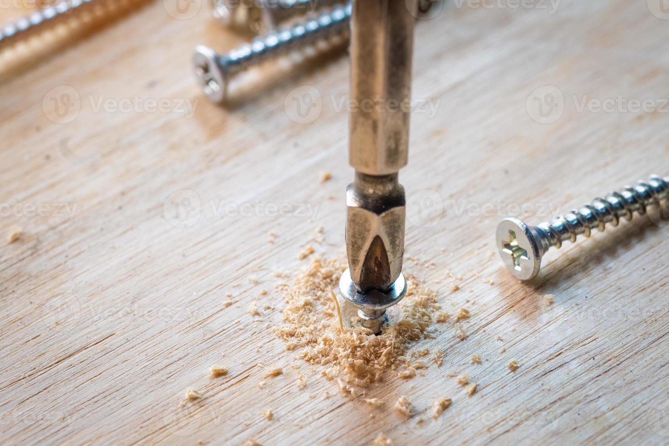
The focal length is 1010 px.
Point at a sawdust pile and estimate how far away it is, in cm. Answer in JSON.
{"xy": [351, 343], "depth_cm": 11.2}
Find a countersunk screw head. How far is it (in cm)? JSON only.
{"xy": [518, 248], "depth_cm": 11.8}
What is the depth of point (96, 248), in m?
0.127
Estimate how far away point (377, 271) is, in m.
0.107
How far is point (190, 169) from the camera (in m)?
0.140
